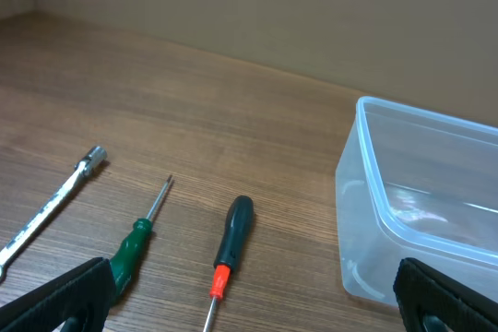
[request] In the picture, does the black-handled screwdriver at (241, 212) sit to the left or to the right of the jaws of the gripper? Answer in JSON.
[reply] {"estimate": "left"}
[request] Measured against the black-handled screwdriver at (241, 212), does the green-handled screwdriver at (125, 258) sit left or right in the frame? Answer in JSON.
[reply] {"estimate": "left"}
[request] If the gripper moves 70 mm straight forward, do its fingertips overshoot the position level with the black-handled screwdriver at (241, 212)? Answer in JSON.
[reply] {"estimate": false}
